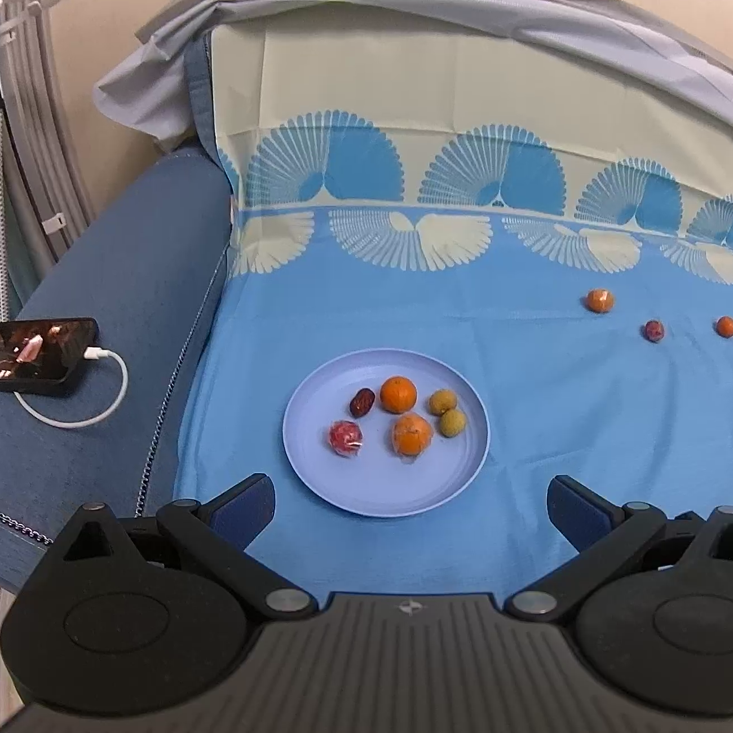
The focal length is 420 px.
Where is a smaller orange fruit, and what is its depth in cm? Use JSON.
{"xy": [396, 393], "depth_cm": 42.5}
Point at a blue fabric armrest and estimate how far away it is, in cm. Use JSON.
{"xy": [145, 270], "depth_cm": 37.8}
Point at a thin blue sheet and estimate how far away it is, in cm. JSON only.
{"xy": [700, 421], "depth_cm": 43.8}
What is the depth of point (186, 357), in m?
0.437
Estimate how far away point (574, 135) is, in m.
0.631
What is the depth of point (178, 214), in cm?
46.4
